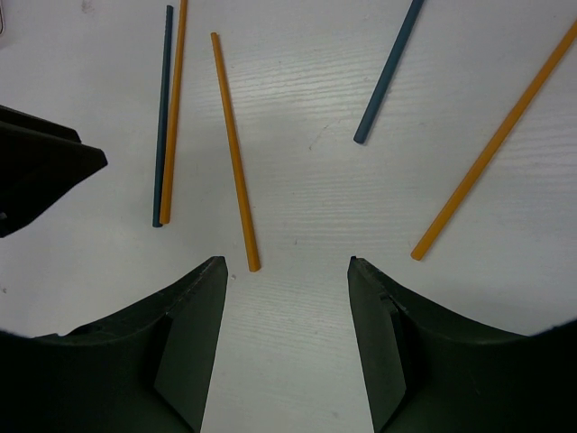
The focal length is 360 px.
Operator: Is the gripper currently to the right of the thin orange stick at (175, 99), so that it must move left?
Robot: Yes.
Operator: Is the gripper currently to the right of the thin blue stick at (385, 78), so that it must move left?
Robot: No.
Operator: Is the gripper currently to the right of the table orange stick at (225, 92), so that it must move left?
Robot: Yes.
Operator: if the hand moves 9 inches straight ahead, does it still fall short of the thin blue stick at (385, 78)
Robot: No.
